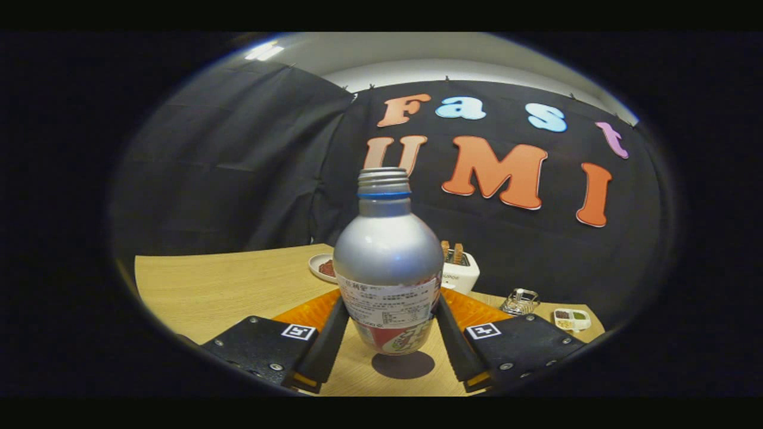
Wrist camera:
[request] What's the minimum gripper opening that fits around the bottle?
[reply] 6.1 cm.
